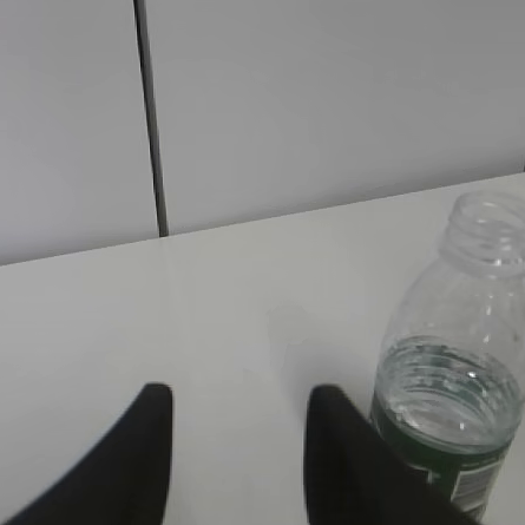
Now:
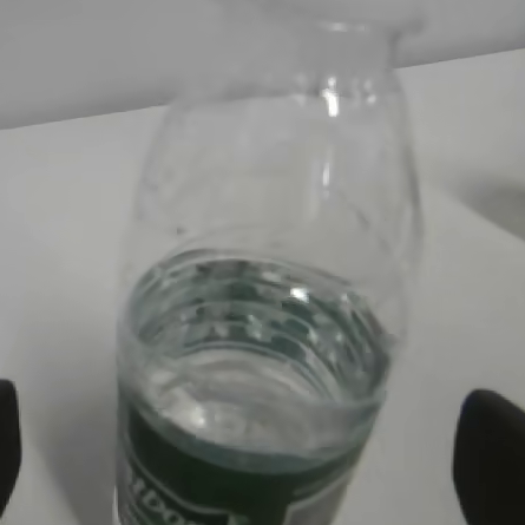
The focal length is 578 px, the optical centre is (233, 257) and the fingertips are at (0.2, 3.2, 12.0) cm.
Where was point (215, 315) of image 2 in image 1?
[425, 373]
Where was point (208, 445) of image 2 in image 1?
[421, 434]
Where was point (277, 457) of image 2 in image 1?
[456, 446]
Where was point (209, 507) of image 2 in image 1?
[419, 466]
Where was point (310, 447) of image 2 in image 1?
[475, 444]
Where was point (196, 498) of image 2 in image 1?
[412, 459]
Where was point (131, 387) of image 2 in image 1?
[381, 399]
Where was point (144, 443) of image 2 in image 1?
[386, 427]
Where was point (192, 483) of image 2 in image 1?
[411, 451]
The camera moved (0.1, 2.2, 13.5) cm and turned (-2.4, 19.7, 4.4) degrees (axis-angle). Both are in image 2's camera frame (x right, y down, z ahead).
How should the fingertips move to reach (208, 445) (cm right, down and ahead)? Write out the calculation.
Same point in image 1: (421, 434)
Lens distortion: small
Corrected for the turn = (421, 434) rotated by (2.4, -19.7, -4.4) degrees = (226, 393)
Parallax in y = 393 − 445 = -52 px
Pixels from centre = 393 − 257 = 136 px
Depth = (focal length × move down − pixels from centre × move ahead) ÷ parallax = (578 × 2.2 − 136 × 13.5) ÷ (-52) = (1271.6 − 1836) ÷ (-52) = -564.4 ÷ (-52) = 10.9 cm
Right of the camera = (x − centre x) × depth ÷ focal length = (208 − 233) × 10.9 ÷ 578 = -0.5 cm
Down from the camera = (y − centre y) × depth ÷ focal length = (445 − 257) × 10.9 ÷ 578 = 3.5 cm
From the fingertips = (right, down, depth) − fingertips = (-0.5, 3.5, 10.9) − (0.2, 3.2, 12.0) = (-0.7, 0.3, -1.1) cm
Between the fingers? yes
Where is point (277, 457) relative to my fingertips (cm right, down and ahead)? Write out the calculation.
Same point in image 1: (456, 446)
Lens distortion: small
Corrected for the turn = (456, 446) rotated by (2.4, -19.7, -4.4) degrees = (258, 398)
Parallax in y = 398 − 457 = -59 px
Pixels from centre = 398 − 257 = 141 px
Depth = (focal length × move down − pixels from centre × move ahead) ÷ parallax = (578 × 2.2 − 141 × 13.5) ÷ (-59) = (1271.6 − 1903.5) ÷ (-59) = -631.9 ÷ (-59) = 10.7 cm
Right of the camera = (x − centre x) × depth ÷ focal length = (277 − 233) × 10.7 ÷ 578 = 0.8 cm
Down from the camera = (y − centre y) × depth ÷ focal length = (457 − 257) × 10.7 ÷ 578 = 3.7 cm
From the fingertips = (right, down, depth) − fingertips = (0.8, 3.7, 10.7) − (0.2, 3.2, 12.0) = (0.6, 0.5, -1.3) cm
Between the fingers? yes
